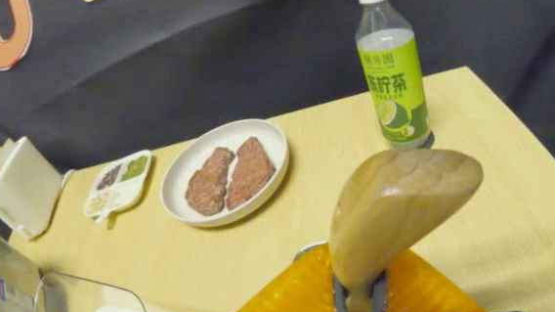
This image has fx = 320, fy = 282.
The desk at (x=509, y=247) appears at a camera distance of 0.202 meters.
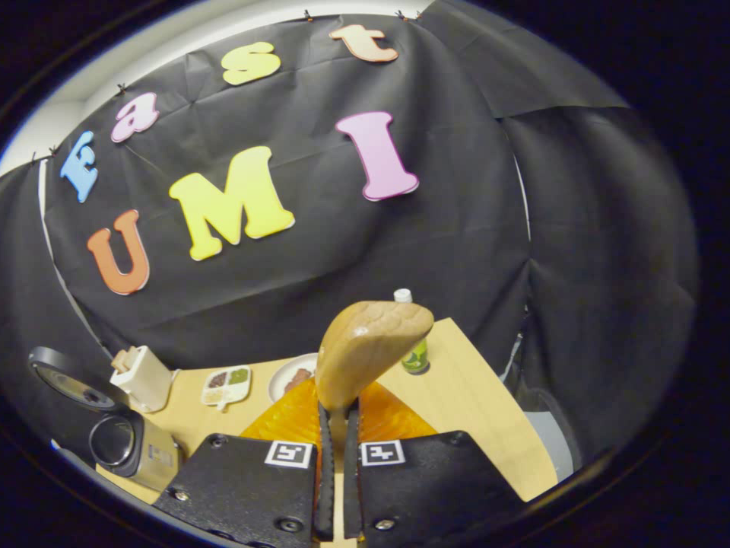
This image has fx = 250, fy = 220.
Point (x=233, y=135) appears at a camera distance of 0.560 meters.
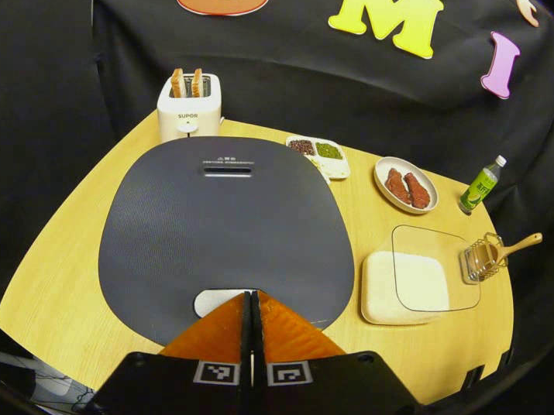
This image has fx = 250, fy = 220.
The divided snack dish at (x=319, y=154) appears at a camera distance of 0.564 meters.
